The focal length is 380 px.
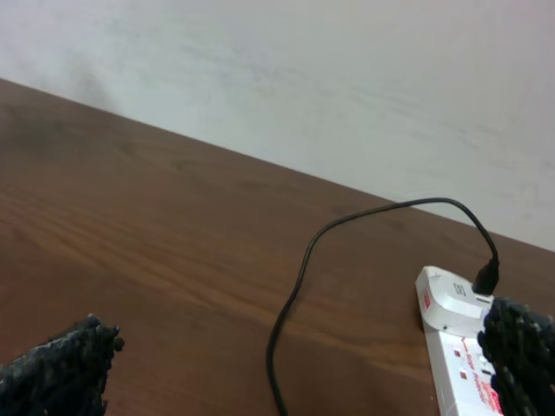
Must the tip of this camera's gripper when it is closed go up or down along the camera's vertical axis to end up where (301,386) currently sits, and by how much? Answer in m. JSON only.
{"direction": "down", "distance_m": 0.099}

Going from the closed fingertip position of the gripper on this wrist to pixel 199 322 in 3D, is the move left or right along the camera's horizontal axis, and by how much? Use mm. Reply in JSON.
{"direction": "left", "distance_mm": 66}

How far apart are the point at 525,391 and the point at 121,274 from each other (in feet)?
1.07

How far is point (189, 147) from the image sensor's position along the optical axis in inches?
23.70

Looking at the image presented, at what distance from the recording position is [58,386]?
78 mm

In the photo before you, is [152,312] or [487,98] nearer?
[152,312]

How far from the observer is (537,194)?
0.56m

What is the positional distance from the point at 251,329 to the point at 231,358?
0.03 metres

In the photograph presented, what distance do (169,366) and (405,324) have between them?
8.69 inches

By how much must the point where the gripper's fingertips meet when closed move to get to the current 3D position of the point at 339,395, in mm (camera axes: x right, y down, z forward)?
(45, 106, 184)

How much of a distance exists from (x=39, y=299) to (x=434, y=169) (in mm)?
535

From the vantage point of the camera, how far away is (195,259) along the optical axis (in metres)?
0.38

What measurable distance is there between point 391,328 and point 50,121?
56.1 cm

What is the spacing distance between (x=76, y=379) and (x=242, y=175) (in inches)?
19.14

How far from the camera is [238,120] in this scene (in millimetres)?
624

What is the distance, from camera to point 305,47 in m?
0.55

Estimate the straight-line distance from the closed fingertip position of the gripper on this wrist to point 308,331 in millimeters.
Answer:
245

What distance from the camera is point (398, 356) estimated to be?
1.065 feet

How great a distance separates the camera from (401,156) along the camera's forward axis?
586mm

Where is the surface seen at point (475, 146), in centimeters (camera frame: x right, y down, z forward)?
(29.7, -9.3, 55.2)

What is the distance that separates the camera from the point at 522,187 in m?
0.56

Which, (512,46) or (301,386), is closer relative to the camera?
(301,386)

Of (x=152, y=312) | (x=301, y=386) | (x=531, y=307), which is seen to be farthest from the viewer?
(x=531, y=307)

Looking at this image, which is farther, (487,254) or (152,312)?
(487,254)

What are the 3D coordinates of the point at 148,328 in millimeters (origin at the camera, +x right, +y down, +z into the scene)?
(-101, 94, 295)

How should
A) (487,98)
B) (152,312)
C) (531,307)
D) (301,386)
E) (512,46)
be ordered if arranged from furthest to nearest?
(487,98)
(512,46)
(531,307)
(152,312)
(301,386)

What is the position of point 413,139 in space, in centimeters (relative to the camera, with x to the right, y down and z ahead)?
(20.8, -10.6, 57.0)
